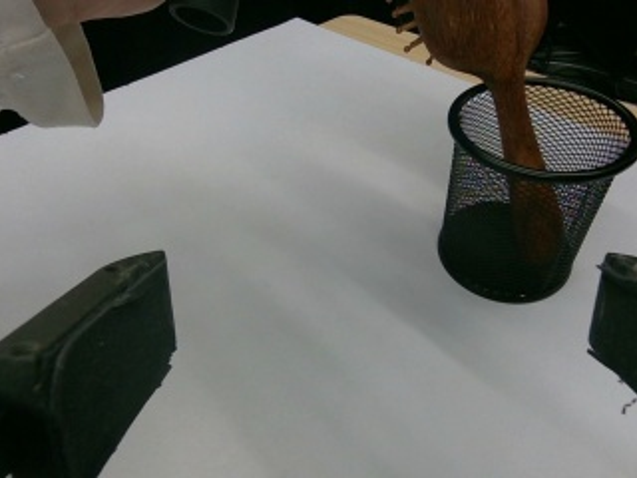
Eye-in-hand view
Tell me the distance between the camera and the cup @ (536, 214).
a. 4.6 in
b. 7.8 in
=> b
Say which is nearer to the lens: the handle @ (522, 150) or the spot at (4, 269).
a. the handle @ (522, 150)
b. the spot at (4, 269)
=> a
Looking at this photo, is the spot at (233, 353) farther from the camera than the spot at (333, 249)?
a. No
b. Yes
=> a
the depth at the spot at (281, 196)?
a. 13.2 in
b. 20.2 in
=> a
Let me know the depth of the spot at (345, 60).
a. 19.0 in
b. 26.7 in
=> a
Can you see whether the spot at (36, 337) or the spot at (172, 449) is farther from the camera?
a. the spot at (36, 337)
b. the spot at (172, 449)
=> b
